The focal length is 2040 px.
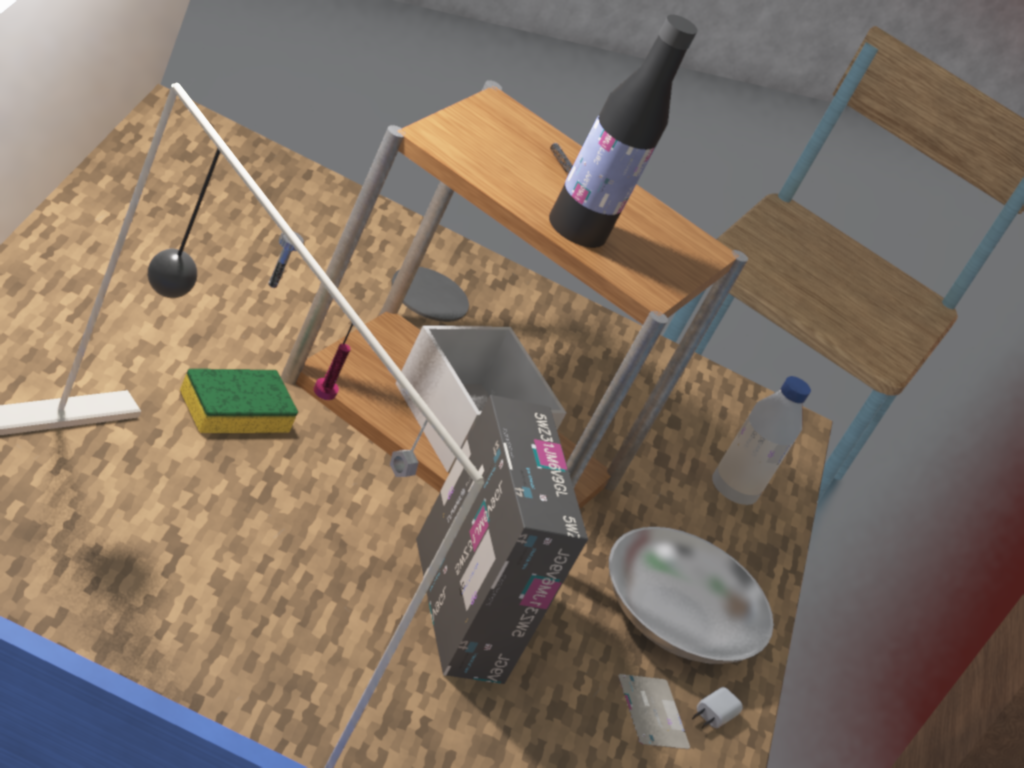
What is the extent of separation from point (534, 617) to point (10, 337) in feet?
1.937

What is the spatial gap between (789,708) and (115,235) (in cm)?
180.0

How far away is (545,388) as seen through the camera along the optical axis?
2.117 meters

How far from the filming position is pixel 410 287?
2.332 metres

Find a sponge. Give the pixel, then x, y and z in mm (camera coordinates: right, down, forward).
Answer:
(238, 401), at (-269, 17, 2010)

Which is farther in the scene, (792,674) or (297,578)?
(792,674)

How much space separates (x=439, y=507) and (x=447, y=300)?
438mm

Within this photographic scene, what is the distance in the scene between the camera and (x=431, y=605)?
6.334 feet

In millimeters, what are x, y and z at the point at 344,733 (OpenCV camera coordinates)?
(-133, 278, 1626)

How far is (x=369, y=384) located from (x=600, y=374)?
33.4 centimetres

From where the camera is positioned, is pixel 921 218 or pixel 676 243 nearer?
pixel 676 243

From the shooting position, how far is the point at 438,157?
1.937m

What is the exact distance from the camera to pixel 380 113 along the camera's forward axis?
4.594 meters

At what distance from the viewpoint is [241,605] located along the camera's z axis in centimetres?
183.8

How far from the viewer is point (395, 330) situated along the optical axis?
2.232 metres

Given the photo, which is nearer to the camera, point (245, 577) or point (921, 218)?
point (245, 577)

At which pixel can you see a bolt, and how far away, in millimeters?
(282, 259), 1641 millimeters

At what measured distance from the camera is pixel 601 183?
1.876 meters

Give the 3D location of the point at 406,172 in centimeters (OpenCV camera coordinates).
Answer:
(-22.9, -46.0, 444.1)
